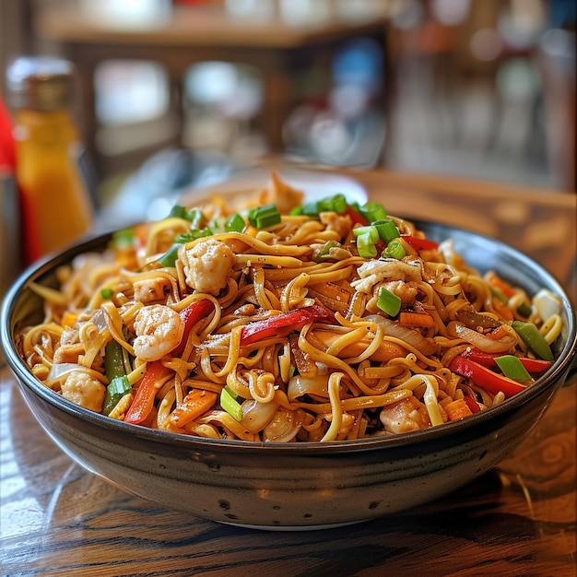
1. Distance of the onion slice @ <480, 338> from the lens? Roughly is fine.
about 0.48 metres
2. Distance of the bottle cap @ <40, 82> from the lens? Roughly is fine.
about 0.67 metres
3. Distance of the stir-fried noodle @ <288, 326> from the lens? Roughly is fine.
about 0.47 metres
